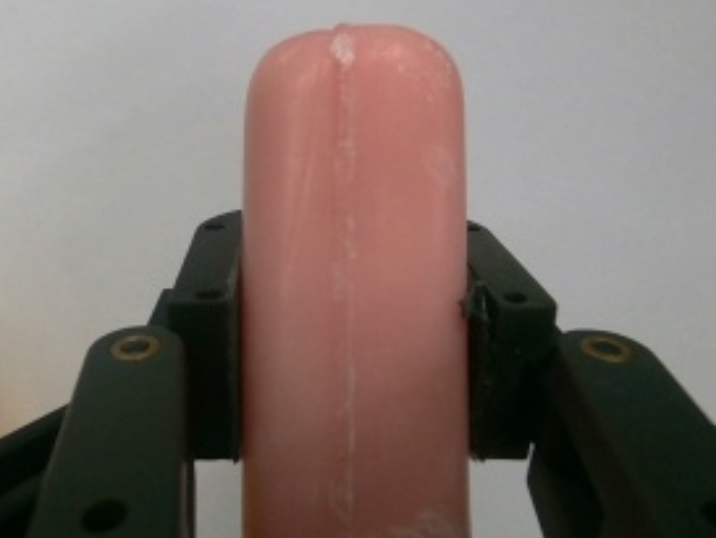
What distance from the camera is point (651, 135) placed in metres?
0.269

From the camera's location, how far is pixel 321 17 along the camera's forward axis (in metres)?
0.264

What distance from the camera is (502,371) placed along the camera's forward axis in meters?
0.082

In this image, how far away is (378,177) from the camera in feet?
0.258

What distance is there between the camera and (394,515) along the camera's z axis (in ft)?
0.252

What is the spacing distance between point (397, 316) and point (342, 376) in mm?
11

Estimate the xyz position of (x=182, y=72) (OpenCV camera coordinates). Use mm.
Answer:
(-78, -87, 246)

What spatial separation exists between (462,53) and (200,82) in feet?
0.394

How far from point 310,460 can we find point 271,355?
0.015 meters

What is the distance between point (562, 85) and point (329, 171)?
22.6 centimetres

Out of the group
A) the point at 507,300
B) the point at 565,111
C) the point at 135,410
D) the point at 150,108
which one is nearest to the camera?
the point at 135,410

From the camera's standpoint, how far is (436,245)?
3.18 inches

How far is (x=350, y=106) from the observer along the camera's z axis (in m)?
0.077

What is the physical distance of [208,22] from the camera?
0.837 feet

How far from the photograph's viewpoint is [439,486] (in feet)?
0.257

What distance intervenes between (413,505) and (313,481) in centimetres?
1.4

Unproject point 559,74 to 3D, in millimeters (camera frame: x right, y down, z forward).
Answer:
(92, -89, 271)

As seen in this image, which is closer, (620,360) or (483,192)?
(620,360)

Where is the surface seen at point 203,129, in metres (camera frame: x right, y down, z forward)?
(-0.067, -0.060, 0.240)

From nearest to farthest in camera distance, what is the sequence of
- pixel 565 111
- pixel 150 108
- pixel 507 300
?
1. pixel 507 300
2. pixel 150 108
3. pixel 565 111

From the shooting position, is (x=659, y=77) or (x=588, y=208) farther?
(x=659, y=77)

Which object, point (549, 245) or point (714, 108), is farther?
point (714, 108)

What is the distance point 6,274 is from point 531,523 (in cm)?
22.1
